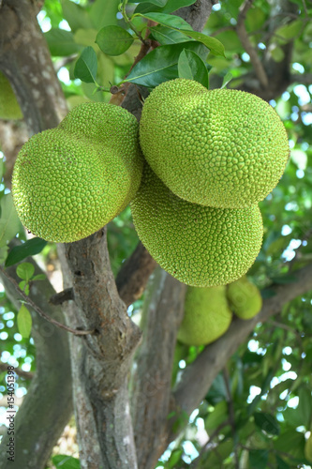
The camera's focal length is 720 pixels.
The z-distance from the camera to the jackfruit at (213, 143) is 1.26 metres.
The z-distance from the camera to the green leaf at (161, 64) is 1.47 metres.
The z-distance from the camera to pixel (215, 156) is 1.26 metres.
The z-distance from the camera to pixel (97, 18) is 1.82 metres.
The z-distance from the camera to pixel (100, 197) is 1.29 metres.
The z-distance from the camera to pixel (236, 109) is 1.28 metres.
